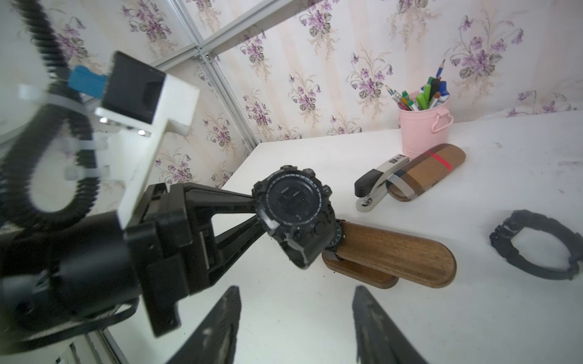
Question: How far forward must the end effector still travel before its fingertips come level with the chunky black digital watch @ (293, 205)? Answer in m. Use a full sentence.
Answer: To be level with the chunky black digital watch @ (293, 205), the gripper must still advance 0.052 m.

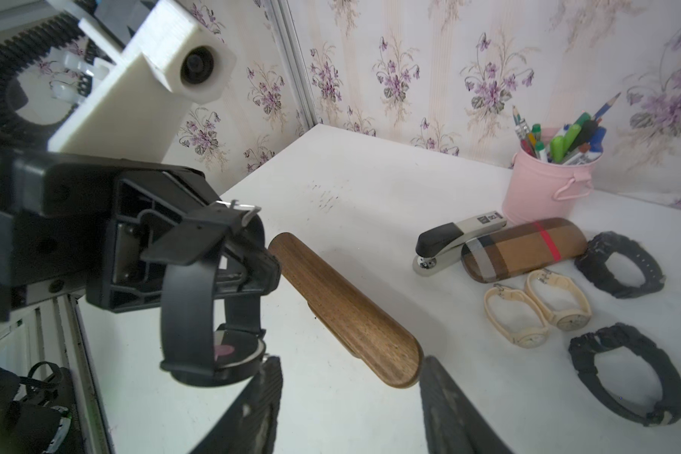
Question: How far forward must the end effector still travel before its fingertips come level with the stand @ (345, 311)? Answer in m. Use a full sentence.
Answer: To be level with the stand @ (345, 311), the gripper must still advance 0.150 m.

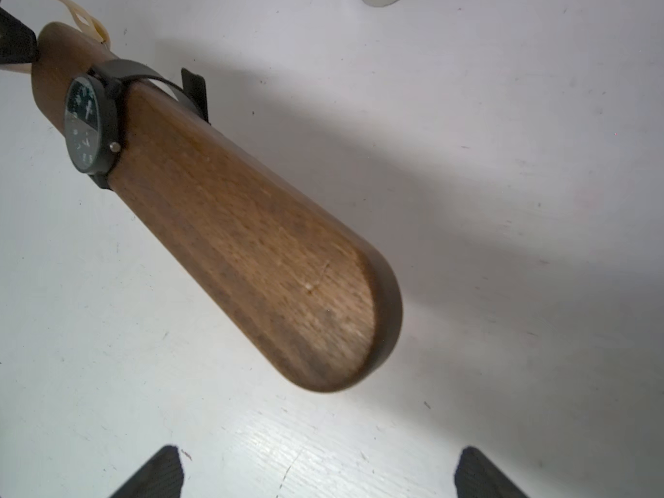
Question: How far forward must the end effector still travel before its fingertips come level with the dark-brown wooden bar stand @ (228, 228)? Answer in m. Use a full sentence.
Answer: To be level with the dark-brown wooden bar stand @ (228, 228), the gripper must still advance 0.049 m.

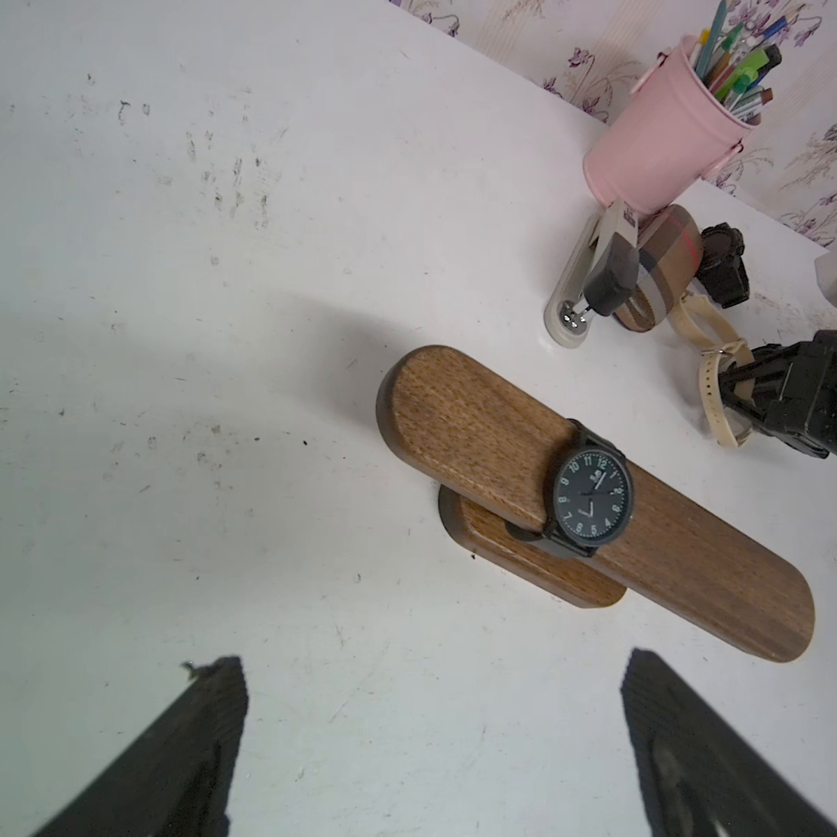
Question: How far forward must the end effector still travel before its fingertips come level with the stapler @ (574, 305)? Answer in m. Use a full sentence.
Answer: To be level with the stapler @ (574, 305), the gripper must still advance 0.290 m.

